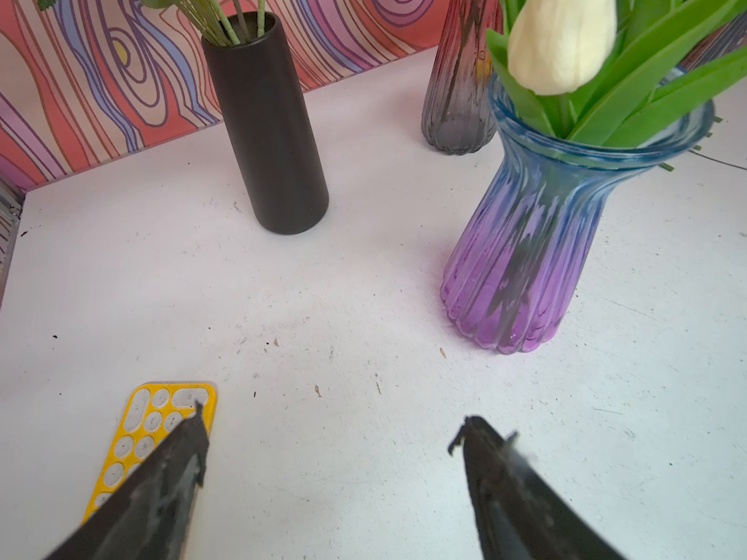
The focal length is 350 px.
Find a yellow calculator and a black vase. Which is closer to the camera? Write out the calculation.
Yellow calculator: pixel (161, 404), depth ≈ 32.9 cm
Black vase: pixel (252, 70), depth ≈ 29.6 cm
Comparison: 29.6 < 32.9
Closer: black vase
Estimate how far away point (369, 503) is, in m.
0.27
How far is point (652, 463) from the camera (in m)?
0.26
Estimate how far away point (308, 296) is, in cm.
38.3
